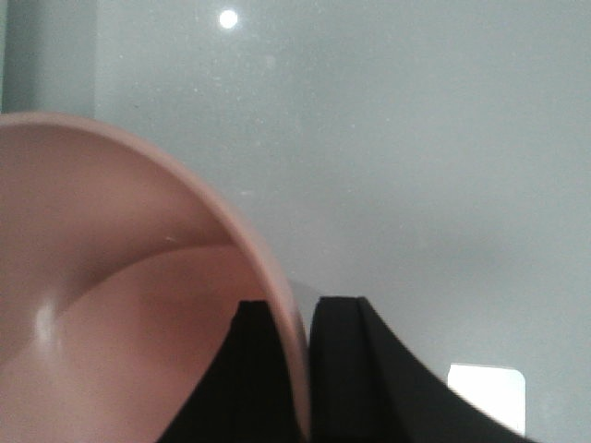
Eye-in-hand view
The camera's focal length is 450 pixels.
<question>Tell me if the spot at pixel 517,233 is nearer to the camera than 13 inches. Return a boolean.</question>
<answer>True</answer>
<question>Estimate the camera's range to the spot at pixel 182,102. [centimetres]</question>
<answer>Maybe 19.9 centimetres.</answer>
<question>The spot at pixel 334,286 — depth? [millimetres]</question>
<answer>That's 188 millimetres.</answer>
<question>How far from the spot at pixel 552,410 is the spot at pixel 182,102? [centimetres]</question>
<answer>About 19.1 centimetres apart.</answer>
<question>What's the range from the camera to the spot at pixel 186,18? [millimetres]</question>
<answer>205 millimetres, roughly.</answer>
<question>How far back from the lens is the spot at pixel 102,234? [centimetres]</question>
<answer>About 15.1 centimetres from the camera.</answer>
